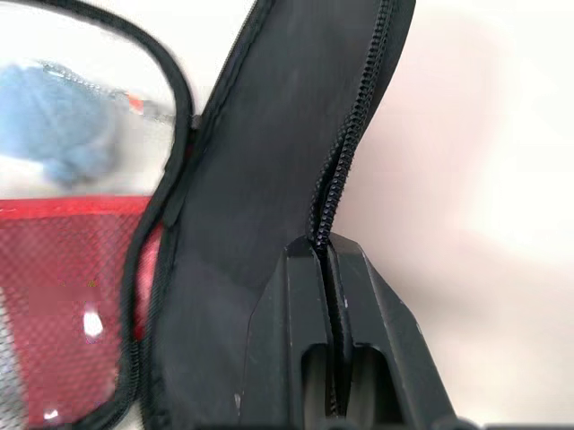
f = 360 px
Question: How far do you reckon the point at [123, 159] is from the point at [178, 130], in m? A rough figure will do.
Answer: 0.05 meters

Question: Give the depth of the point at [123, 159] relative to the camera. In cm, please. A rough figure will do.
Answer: 23 centimeters

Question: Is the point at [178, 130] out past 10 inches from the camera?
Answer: no

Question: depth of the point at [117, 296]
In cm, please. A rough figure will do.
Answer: 19 centimeters

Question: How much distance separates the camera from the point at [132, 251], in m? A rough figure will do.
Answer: 0.19 meters

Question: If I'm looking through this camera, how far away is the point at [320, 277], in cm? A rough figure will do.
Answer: 7 centimeters

